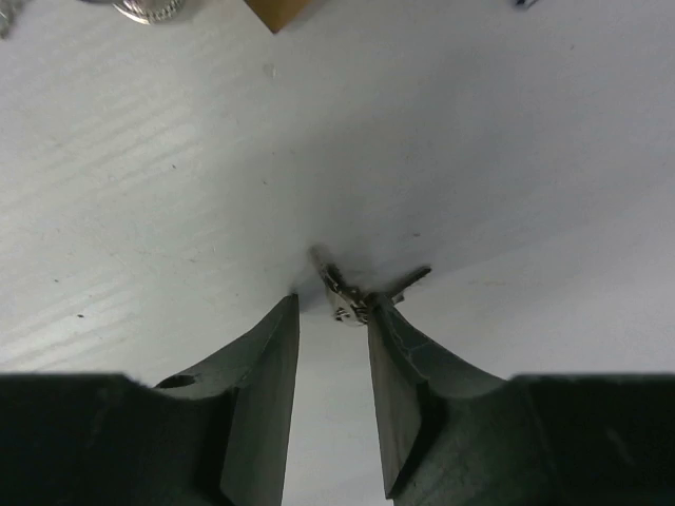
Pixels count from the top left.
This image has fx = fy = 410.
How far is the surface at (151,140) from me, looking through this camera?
4.3 inches
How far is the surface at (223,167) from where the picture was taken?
4.6 inches
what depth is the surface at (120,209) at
4.7 inches
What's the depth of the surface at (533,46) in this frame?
4.3 inches
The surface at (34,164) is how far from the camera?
4.2 inches
